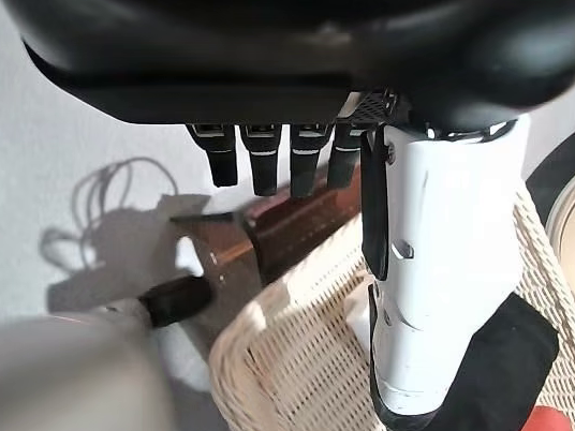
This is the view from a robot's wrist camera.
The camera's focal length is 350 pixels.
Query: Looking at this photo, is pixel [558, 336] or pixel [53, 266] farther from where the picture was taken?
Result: pixel [53, 266]
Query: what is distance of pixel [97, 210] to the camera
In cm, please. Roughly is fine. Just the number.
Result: 57
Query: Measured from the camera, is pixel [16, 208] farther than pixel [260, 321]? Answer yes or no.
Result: yes
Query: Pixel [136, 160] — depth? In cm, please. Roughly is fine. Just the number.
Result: 60
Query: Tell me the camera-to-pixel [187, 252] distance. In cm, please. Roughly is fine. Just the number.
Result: 61
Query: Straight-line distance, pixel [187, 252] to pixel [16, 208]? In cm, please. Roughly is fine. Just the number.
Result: 26
